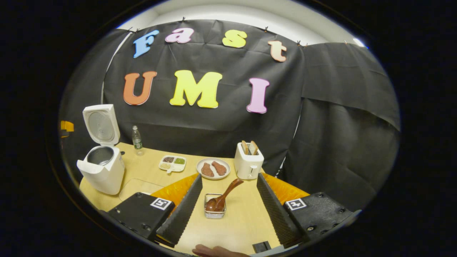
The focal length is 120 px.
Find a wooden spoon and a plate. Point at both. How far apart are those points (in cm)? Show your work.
Wooden spoon: pixel (216, 202), depth ≈ 32.3 cm
Plate: pixel (208, 160), depth ≈ 71.3 cm
Offset in the image plane ≈ 11.3 cm
Depth offset = 71.3 - 32.3 = 39.0 cm
Total distance = √(offset in the image plane² + depth offset²) = √(11.3² + 39.0²) = 40.6 cm
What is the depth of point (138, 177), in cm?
42.7
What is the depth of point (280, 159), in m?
1.03
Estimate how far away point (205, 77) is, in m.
0.78
